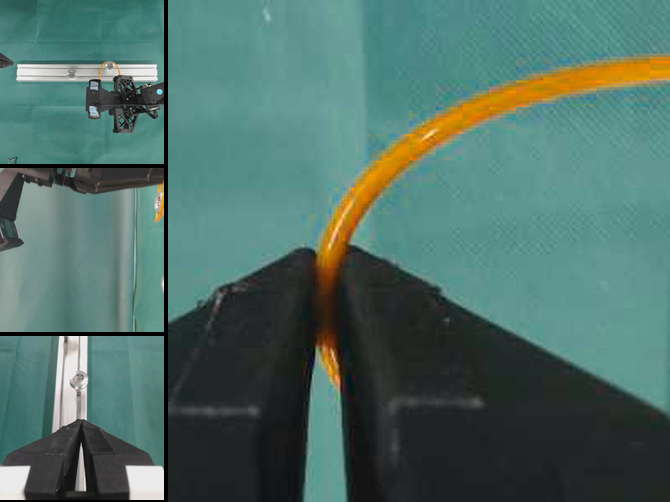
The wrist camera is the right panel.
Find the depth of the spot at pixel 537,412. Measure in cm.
8.6 centimetres.

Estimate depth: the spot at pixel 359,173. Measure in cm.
28.2 centimetres.

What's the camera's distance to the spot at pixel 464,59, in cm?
27.4 centimetres.

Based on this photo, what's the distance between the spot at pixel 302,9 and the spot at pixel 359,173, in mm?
44 millimetres.

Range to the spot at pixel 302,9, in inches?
10.6 inches.

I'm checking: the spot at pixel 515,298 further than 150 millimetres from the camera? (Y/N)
Y.

